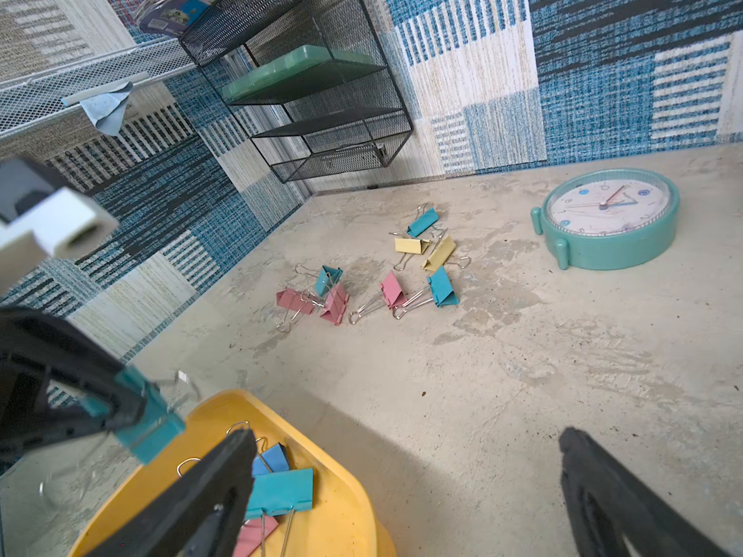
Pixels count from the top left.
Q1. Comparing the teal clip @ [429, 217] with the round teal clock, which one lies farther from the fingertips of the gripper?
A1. teal clip

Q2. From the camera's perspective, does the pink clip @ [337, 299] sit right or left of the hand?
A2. left

